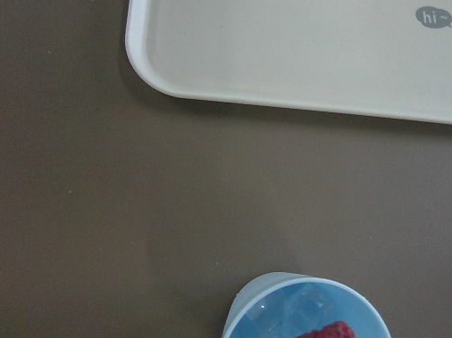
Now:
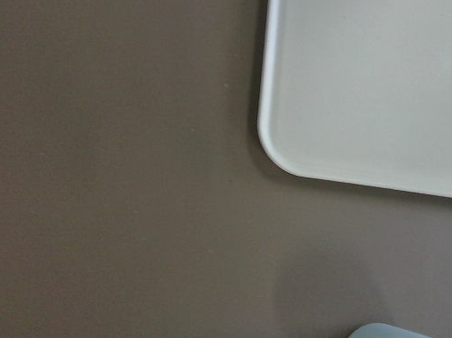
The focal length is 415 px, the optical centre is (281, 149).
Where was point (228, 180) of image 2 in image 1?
[96, 108]
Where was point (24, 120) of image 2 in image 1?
out of view
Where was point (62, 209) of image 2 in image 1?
out of view
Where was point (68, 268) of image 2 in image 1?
out of view
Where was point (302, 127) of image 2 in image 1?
[188, 43]
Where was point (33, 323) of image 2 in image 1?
out of view
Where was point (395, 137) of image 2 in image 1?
[305, 52]
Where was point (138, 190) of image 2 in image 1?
out of view
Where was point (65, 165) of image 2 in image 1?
out of view
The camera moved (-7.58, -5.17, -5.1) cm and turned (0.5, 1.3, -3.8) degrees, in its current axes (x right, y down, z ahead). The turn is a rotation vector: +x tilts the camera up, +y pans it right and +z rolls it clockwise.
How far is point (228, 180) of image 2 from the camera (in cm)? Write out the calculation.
Same point in image 1: (96, 108)
Lens distortion: small
Without the rotation = (96, 108) rotated by (-0.5, -1.3, 3.8) degrees = (88, 99)
Shift in x = 88 − 228 = -140 px
Pixels from centre = 88 − 281 = -193 px
Depth = (focal length × move right − pixels from centre × move ahead) / shift = (415 × (-7.58) − (-193) × (-5.1)) / (-140) = (-3145.7 − 984.3) / (-140) = -4130 / (-140) = 29.5 cm
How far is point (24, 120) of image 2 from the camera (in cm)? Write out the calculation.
Same point in image 1: out of view, so can't triangulate
Estimated depth ≈ 27.3 cm
